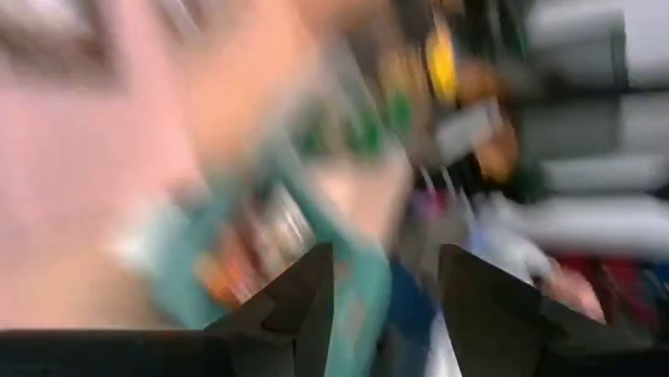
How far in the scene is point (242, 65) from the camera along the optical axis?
0.337 metres

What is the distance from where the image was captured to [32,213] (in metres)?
0.214

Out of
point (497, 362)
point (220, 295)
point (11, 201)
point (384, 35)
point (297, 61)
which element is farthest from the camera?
point (384, 35)

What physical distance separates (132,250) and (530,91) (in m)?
0.647

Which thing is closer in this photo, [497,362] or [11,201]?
[497,362]

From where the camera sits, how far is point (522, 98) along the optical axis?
65.8cm

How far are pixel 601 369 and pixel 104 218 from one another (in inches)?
10.52

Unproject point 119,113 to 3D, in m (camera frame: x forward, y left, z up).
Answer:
(0.251, 0.139, 0.048)

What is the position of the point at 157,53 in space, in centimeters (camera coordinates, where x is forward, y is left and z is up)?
(27.1, 12.3, 9.4)

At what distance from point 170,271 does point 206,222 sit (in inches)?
1.71

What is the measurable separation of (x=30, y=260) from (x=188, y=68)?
16.2 centimetres

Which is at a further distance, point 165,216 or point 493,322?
point 165,216

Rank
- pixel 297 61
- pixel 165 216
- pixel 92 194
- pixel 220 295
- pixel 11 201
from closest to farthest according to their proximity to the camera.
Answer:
pixel 11 201
pixel 92 194
pixel 165 216
pixel 220 295
pixel 297 61

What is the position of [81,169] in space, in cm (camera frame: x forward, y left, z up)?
(23.3, 15.1, 1.1)

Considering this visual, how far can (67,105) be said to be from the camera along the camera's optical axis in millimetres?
227

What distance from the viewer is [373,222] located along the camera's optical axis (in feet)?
1.707

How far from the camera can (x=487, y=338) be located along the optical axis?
73 mm

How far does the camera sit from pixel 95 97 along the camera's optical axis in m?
0.239

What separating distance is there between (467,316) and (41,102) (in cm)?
24.6

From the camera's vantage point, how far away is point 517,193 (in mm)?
842

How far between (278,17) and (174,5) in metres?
0.114

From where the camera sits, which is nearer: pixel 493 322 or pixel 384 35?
pixel 493 322

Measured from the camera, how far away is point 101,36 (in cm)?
23.7
